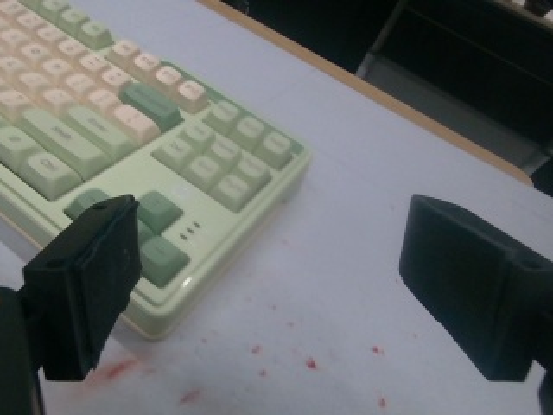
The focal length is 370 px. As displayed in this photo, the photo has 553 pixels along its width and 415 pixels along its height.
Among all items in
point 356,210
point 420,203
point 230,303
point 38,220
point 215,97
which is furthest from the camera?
point 356,210

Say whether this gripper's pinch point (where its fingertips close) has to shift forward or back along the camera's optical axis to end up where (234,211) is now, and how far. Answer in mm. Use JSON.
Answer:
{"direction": "forward", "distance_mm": 78}

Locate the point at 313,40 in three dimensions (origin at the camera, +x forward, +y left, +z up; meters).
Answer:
(1.709, -0.163, 0.755)

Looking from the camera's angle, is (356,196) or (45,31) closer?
(45,31)

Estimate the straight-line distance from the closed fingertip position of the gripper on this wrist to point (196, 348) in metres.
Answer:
0.083

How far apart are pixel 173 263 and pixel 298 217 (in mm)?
110

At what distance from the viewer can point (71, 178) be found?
162mm

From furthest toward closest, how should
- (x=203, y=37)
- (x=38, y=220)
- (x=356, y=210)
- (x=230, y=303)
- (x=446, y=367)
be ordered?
1. (x=203, y=37)
2. (x=356, y=210)
3. (x=446, y=367)
4. (x=230, y=303)
5. (x=38, y=220)

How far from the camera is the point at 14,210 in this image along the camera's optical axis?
0.151 m

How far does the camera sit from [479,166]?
39.6cm

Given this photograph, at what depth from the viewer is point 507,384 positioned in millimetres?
216

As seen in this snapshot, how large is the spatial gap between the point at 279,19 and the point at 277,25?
25mm

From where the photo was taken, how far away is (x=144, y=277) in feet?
0.487

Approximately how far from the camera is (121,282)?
0.272 feet

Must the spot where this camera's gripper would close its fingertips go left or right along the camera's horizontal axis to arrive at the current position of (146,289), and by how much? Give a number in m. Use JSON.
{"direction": "left", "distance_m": 0.050}

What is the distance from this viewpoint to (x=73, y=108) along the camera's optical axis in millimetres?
188

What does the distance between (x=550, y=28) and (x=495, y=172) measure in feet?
3.151

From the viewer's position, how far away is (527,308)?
0.234ft

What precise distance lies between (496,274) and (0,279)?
17.3cm

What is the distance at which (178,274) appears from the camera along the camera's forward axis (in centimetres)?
15.6

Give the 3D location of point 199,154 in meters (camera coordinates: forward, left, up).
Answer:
(0.205, 0.043, 0.029)

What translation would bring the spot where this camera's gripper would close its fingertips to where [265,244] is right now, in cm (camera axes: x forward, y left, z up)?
(10.6, 0.4, -1.8)

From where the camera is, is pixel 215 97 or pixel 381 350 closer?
pixel 381 350

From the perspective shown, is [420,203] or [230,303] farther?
[230,303]

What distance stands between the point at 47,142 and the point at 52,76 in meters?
0.058

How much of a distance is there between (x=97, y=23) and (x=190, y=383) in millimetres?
235

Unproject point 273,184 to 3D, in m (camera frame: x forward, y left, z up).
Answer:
(0.212, 0.002, 0.013)
